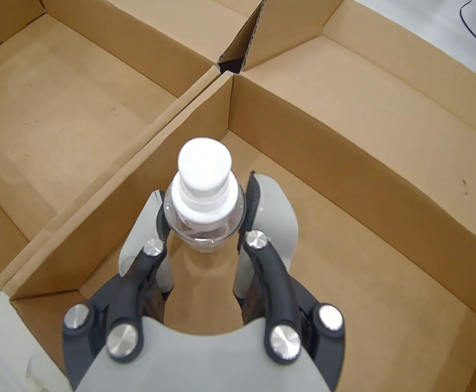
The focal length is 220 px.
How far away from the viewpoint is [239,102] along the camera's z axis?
7.14 inches

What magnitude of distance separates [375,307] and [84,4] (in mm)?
401

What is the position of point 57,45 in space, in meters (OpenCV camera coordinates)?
(-0.225, -0.190, 0.231)

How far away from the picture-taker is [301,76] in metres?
0.183

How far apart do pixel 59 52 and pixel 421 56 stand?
445mm

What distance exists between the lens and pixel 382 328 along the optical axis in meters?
0.181

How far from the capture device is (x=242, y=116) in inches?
7.55

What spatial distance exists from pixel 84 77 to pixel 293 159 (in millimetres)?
248

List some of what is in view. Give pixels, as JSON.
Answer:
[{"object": "clear collar", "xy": [204, 166]}]

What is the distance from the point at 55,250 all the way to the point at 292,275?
17.1 centimetres

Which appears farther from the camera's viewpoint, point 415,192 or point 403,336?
point 403,336

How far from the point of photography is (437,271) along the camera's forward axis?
188mm

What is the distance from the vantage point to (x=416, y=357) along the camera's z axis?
17.7 cm

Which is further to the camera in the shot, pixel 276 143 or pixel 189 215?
pixel 276 143

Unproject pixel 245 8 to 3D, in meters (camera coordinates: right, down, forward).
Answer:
(0.011, -0.271, 0.297)

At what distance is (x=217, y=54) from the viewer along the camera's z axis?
0.169 meters

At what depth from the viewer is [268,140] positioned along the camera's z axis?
0.196m
